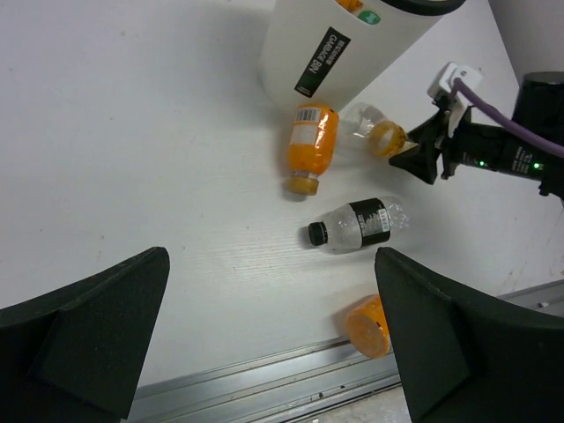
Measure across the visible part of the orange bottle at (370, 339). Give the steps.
Actual size ≈ 6.7 cm
Opposite edges: (361, 305), (375, 358)
Size in pixels = √((375 − 361)² + (358 − 305)²) = 55 px
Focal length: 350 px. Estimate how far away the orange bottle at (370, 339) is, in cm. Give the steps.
Distance = focal length × actual size / size in pixels = 350 × 6.7 / 55 = 42.6 cm
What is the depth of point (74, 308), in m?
0.084
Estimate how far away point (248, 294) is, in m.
0.434
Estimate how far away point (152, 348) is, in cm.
38.3
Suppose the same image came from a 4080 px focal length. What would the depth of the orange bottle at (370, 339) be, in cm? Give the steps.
Distance = focal length × actual size / size in pixels = 4080 × 6.7 / 55 = 497.0 cm
